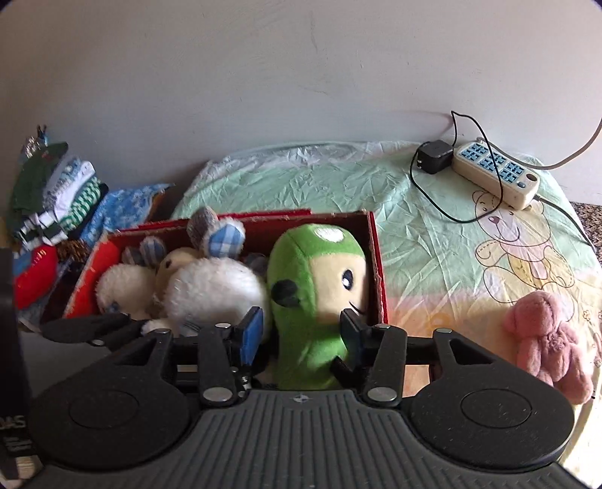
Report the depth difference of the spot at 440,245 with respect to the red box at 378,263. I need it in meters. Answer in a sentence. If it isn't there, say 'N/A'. Taking the red box at 378,263 as the reference, the spot at 440,245 is farther away by 0.153 m.
